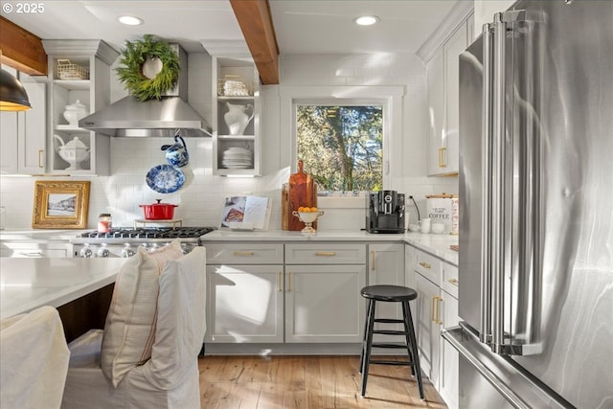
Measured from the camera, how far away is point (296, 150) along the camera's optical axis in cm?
392

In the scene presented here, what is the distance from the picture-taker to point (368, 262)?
10.6 feet

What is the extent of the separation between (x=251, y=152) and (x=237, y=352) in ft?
5.12

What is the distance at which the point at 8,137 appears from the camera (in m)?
3.58

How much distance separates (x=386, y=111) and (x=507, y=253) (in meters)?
3.14

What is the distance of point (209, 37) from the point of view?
135 inches

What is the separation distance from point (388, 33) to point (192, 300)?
256 cm

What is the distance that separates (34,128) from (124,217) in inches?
38.8

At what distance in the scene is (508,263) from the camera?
92 cm

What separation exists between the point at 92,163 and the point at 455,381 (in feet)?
9.99

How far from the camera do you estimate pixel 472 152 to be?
1.11m

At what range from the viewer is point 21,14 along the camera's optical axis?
3.01 metres

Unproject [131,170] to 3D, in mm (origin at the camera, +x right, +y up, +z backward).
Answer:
(-1501, 288, -3840)

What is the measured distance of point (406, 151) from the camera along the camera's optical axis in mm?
3838

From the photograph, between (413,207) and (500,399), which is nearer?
(500,399)

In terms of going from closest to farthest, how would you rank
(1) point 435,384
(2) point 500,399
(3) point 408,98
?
(2) point 500,399, (1) point 435,384, (3) point 408,98

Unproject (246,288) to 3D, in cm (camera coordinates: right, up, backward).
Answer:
(-43, -61, -321)

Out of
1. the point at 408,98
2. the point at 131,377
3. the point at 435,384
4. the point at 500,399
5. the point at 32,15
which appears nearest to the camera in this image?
the point at 500,399

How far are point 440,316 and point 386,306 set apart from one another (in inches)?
32.0

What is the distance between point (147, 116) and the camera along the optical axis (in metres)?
3.43

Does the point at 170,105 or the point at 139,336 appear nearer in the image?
the point at 139,336

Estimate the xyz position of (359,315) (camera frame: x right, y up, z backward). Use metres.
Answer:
(0.38, -0.80, -3.23)

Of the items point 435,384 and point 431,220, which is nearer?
point 435,384
